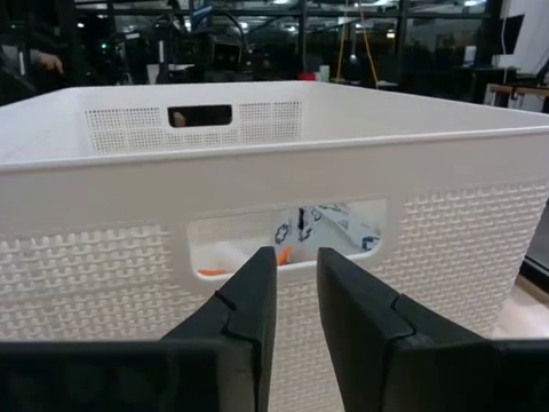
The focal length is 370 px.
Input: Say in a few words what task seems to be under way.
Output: Possibly reaching for a basket or its contents
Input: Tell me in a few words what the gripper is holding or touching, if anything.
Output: Nothing visible between the fingers
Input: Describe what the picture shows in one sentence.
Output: A white woven-pattern plastic basket with cut-out handles stands in front of dark gripper fingers, with a patterned white item and something orange visible through the near handle and a cluttered indoor workspace behind.
Input: Which one is farther, camera-wise: the packet seen at <337, 227> or the point at <388, 207>?
Output: the packet seen at <337, 227>
Input: Range to the point at <55, 184>?
Output: roughly 109 mm
Input: At what distance from the camera does the point at <148, 228> appear?
Output: roughly 123 mm
